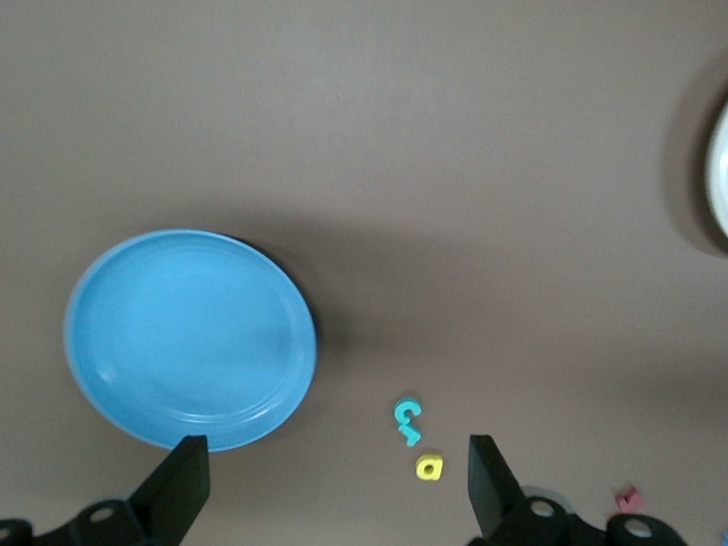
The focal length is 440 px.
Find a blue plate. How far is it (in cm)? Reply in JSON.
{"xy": [187, 340], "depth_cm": 38.2}
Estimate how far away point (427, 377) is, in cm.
41.5
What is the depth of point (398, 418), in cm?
41.9
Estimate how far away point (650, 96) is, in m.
0.359
